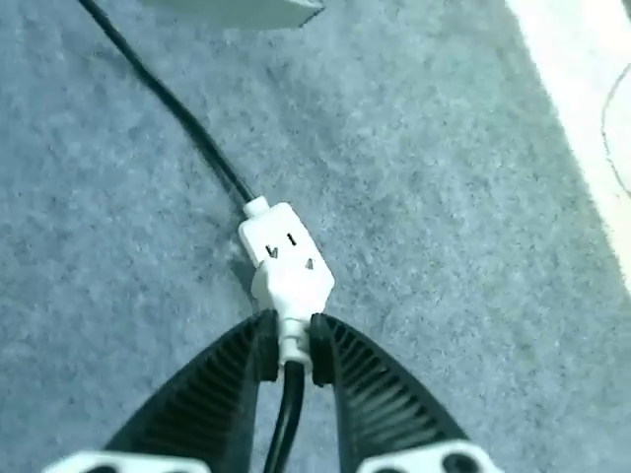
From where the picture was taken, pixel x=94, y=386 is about eight inches away.
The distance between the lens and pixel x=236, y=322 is nine inches.
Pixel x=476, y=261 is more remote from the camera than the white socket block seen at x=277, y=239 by two inches.
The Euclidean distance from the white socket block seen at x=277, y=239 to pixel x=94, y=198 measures three inches.
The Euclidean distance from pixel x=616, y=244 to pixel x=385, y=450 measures eleven inches.
